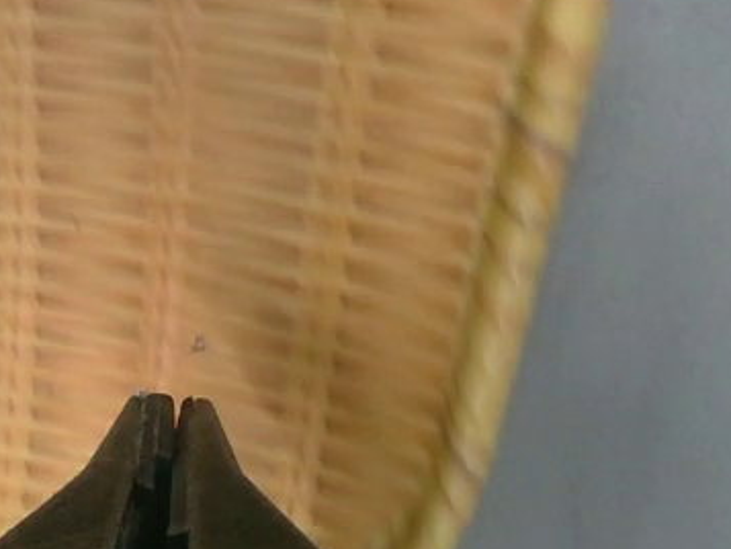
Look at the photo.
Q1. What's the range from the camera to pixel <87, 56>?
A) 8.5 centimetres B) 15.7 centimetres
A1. B

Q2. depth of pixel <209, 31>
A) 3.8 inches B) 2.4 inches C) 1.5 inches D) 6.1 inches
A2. D

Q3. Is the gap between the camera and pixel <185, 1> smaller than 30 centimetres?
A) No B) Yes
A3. B

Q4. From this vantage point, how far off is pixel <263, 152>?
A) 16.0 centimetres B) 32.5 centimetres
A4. A

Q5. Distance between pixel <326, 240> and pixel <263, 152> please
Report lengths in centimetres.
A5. 2.0 centimetres

